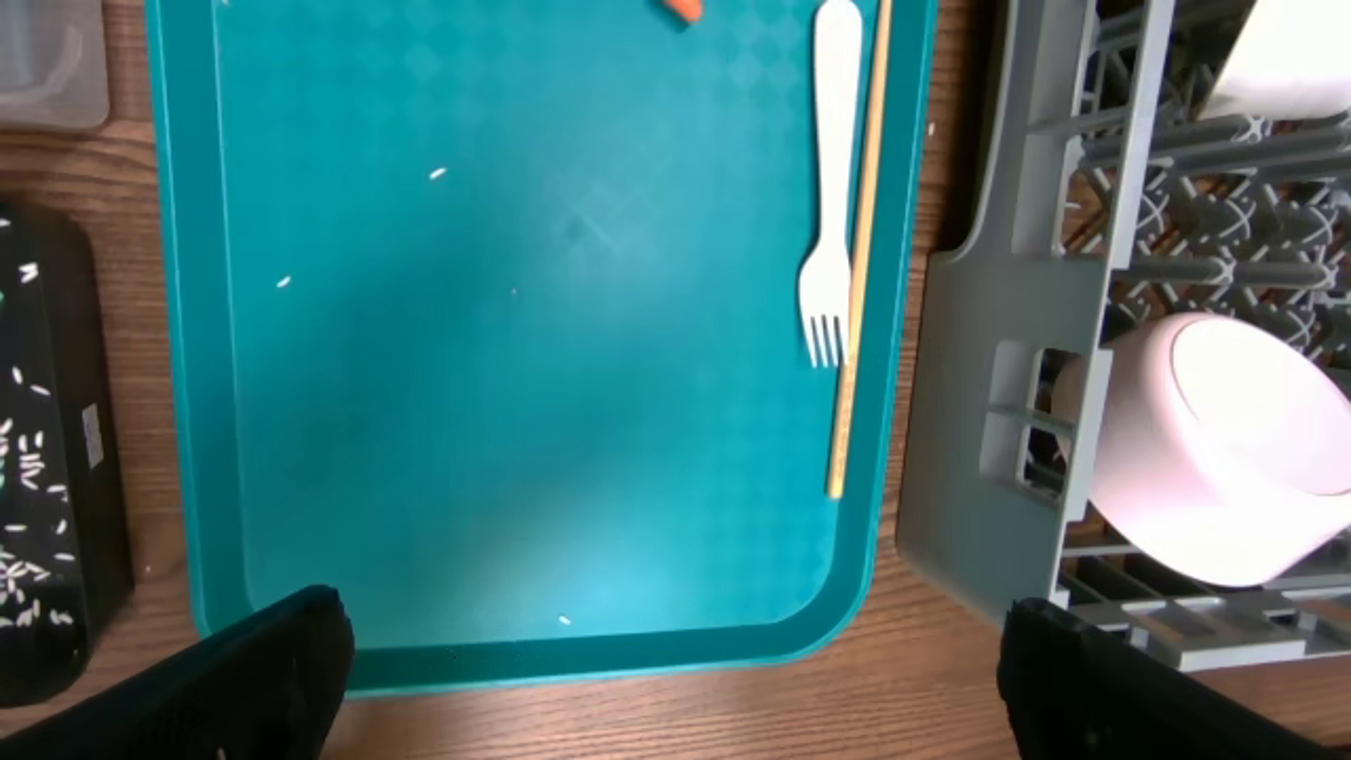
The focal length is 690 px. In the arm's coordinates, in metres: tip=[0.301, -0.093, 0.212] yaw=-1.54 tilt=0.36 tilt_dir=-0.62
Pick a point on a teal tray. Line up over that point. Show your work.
Teal tray: at (503, 400)
Going straight down, the gripper lands at: (563, 375)
Error right in the image ≈ -0.026 m
Error up in the image ≈ -0.010 m
Image right, in the arm's axes = (cos(yaw), sin(yaw)) = (cos(-1.54), sin(-1.54)) = (0.031, -1.000)
Image up, in the arm's axes = (-sin(yaw), cos(yaw)) = (1.000, 0.031)
Move = error right × image right + error up × image up = -0.026 × (0.031, -1.000) + (-0.010) × (1.000, 0.031) = (-0.011, 0.026) m
Goal = tip + move = (0.301, -0.093) + (-0.011, 0.026) = (0.290, -0.067) m
Length of the move = √((-0.011)² + 0.026²) = 0.028 m
Lined up before the move (within 0.02 m)? 0.028 ≥ 0.02, so no
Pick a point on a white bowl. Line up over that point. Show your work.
White bowl: at (1221, 473)
Going straight down, the gripper lands at: (563, 375)
Error right in the image ≈ 0.233 m
Error up in the image ≈ -0.024 m
Image right, in the arm's axes = (cos(yaw), sin(yaw)) = (cos(-1.54), sin(-1.54)) = (0.031, -1.000)
Image up, in the arm's axes = (-sin(yaw), cos(yaw)) = (1.000, 0.031)
Move = error right × image right + error up × image up = 0.233 × (0.031, -1.000) + (-0.024) × (1.000, 0.031) = (-0.017, -0.234) m
Goal = tip + move = (0.301, -0.093) + (-0.017, -0.234) = (0.284, -0.327) m
Length of the move = √((-0.017)² + (-0.234)²) = 0.235 m
Lined up before the move (within 0.02 m)? 0.235 ≥ 0.02, so no
